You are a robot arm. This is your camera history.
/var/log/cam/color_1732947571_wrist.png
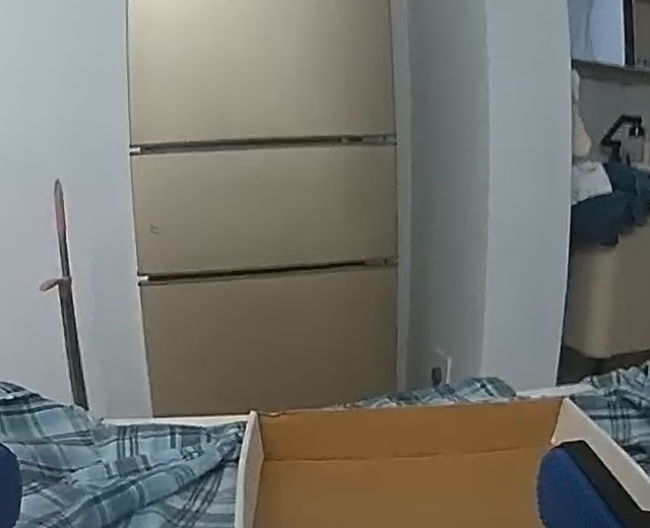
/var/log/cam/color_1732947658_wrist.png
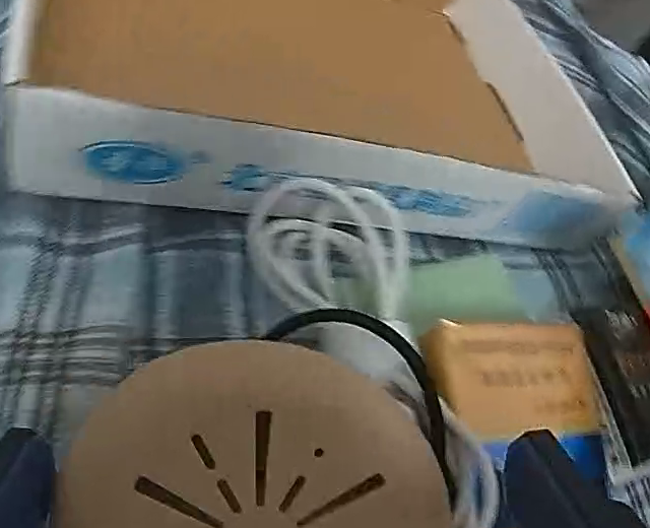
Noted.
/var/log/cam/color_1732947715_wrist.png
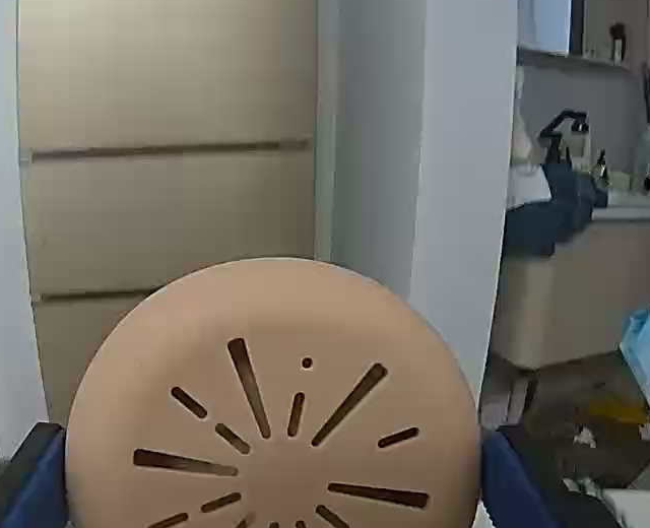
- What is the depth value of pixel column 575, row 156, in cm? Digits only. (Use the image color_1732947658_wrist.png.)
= 27.5
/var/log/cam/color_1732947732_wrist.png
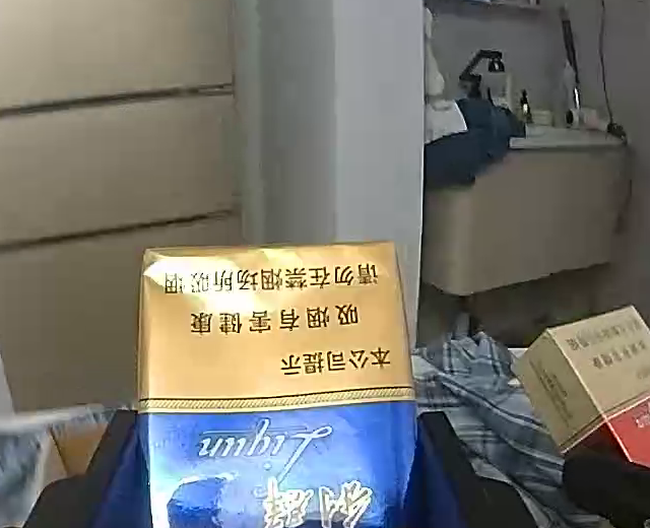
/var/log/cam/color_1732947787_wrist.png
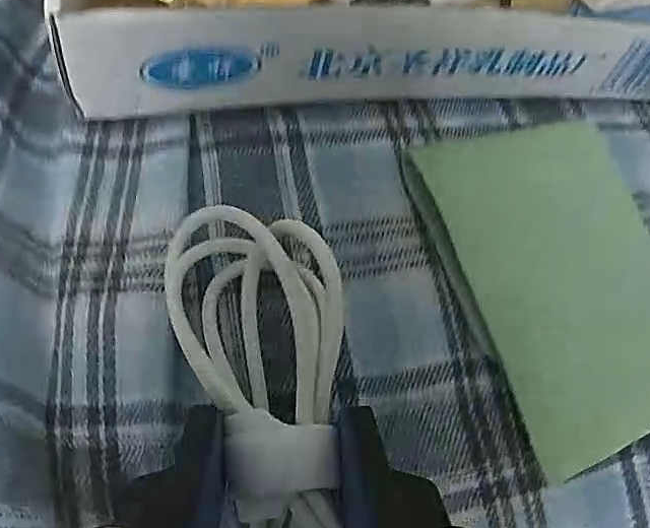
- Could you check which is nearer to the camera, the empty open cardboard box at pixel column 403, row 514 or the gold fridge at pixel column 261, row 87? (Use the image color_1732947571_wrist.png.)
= empty open cardboard box
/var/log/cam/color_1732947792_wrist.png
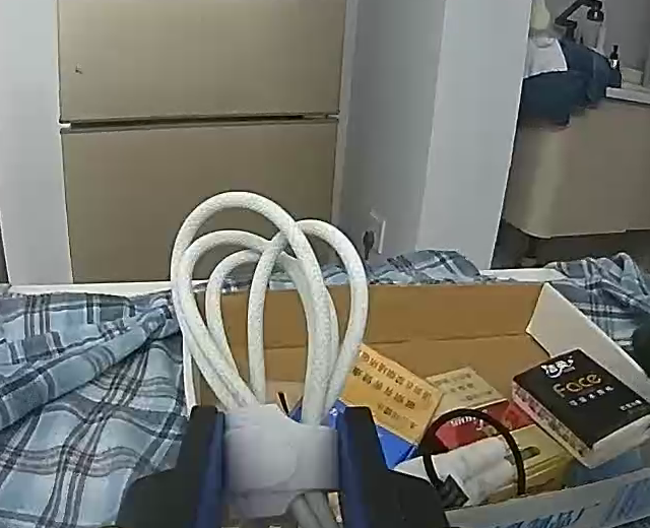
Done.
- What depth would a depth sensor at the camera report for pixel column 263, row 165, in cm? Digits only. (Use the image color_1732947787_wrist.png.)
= 16.7
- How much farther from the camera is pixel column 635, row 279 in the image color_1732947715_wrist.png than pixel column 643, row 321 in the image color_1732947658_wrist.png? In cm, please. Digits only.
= 135.2
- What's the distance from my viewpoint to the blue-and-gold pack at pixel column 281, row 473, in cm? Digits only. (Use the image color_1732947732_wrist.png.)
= 10.7
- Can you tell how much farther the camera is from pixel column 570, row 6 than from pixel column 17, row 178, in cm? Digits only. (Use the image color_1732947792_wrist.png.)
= 33.7
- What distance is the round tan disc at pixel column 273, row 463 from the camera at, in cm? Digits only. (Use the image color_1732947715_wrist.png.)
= 10.1
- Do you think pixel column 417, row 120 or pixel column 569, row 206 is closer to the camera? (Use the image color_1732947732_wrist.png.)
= pixel column 417, row 120
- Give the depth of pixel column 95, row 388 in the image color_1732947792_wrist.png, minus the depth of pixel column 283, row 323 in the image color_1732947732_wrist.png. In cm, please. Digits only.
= 20.7
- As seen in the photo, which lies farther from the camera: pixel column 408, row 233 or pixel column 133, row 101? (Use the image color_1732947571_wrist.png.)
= pixel column 408, row 233
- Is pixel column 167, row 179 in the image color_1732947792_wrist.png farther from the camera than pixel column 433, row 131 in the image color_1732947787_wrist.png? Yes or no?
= Yes
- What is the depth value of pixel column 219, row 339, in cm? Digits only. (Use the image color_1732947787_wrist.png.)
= 13.6
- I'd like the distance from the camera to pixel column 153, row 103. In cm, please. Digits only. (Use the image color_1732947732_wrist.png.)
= 109.9
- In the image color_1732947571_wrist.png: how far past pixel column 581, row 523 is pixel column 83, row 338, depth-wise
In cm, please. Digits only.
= 153.9
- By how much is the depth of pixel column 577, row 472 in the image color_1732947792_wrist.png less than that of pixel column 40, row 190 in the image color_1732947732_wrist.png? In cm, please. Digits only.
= 77.8
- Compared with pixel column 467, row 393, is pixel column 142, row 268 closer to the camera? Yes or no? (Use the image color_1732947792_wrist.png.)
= No
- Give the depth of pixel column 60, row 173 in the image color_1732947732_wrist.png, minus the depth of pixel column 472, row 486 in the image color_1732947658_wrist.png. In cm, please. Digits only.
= 91.8
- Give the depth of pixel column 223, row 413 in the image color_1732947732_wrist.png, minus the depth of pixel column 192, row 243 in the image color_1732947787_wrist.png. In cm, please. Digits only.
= -3.9
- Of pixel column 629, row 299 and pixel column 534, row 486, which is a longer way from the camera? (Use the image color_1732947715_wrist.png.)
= pixel column 629, row 299
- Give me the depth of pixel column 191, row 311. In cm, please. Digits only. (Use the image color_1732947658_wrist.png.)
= 16.9
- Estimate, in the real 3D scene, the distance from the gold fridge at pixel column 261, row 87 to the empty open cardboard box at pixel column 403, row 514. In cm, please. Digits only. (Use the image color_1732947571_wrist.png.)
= 93.0
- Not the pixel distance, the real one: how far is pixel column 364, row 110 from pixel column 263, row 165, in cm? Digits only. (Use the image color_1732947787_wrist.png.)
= 3.7
